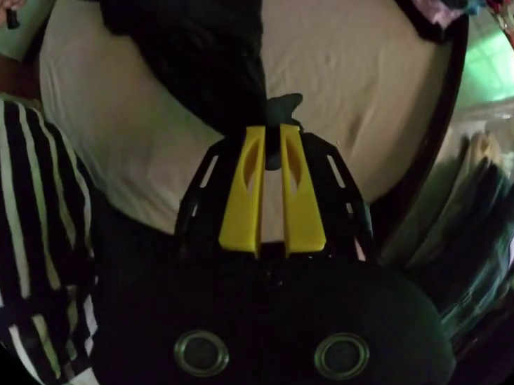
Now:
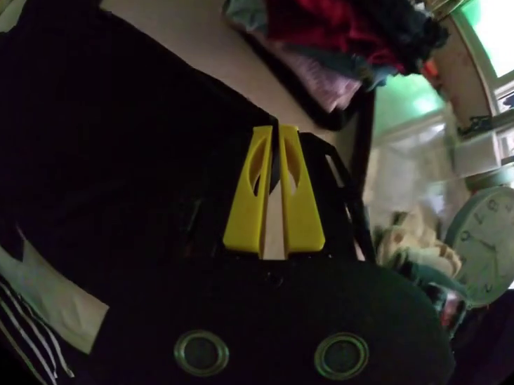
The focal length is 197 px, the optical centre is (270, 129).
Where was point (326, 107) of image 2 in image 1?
[430, 19]
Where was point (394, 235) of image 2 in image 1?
[481, 143]
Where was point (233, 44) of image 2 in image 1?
out of view
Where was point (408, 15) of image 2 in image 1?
out of view
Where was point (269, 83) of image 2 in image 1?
out of view
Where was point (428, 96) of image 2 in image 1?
[511, 60]
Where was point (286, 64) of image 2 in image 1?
out of view
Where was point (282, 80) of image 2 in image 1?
out of view
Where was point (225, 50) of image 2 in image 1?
out of view
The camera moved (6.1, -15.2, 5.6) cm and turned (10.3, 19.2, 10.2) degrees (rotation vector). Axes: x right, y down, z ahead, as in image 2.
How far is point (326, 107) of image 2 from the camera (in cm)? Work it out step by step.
In image 1: (430, 19)
Lens distortion: too large to triangulate
Depth ≈ 31.8 cm
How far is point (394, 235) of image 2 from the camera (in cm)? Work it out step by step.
In image 1: (481, 143)
Lens distortion: too large to triangulate
Depth ≈ 24.9 cm
